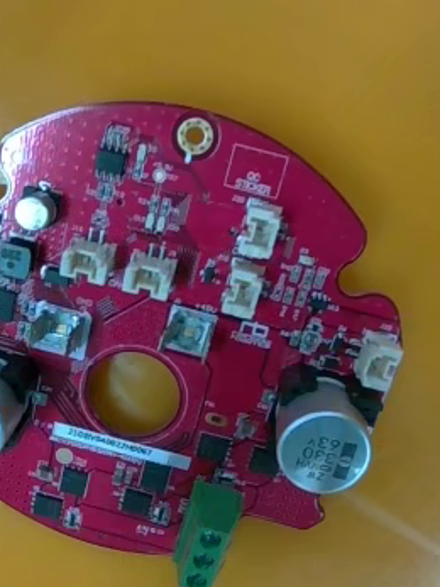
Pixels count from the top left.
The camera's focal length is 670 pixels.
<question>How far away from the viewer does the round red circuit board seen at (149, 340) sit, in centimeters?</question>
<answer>12.4 centimeters.</answer>
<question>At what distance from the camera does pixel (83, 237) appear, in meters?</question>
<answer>0.117 meters.</answer>
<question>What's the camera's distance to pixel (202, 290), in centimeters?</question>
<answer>12.0 centimeters.</answer>
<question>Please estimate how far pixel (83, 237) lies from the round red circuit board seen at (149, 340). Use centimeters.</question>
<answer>2.3 centimeters.</answer>
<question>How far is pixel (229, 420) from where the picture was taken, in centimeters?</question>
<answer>12.8 centimeters.</answer>
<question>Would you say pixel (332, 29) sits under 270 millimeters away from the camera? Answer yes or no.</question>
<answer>Yes.</answer>
